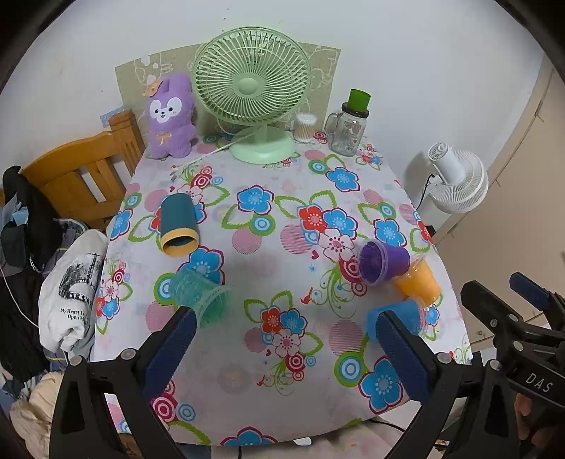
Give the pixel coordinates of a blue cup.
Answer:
(399, 314)

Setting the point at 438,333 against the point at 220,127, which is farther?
the point at 220,127

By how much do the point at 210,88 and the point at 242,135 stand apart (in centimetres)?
21.4

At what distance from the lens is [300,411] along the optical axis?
0.242 metres

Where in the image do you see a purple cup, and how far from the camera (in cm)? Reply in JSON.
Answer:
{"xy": [383, 260], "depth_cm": 30.0}

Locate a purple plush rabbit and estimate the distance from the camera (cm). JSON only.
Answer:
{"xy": [171, 118], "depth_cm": 40.6}

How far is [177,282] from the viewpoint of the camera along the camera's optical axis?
27.2 centimetres

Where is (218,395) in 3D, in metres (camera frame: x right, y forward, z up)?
(-0.093, 0.243, -0.212)

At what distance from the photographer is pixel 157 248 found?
1.162ft

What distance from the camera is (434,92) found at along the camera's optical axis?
19.11 inches

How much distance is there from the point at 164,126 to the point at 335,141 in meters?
0.448

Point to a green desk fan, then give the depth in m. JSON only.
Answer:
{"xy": [253, 92], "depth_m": 0.303}

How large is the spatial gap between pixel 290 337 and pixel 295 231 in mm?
189

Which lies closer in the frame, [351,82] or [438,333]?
[438,333]

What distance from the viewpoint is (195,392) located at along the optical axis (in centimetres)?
24.0

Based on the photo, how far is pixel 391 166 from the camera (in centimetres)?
79.2

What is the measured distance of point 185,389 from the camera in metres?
0.240

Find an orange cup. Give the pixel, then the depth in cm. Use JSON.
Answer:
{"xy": [418, 283], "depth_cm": 30.7}

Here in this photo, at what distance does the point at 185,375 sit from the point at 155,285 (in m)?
0.158

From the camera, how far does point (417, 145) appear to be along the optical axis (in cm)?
70.0

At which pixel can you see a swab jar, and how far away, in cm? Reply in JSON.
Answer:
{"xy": [305, 127], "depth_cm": 52.6}

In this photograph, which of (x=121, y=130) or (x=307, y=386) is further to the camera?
(x=121, y=130)

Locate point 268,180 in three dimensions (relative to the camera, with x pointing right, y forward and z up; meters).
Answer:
(-0.036, 0.466, 0.144)
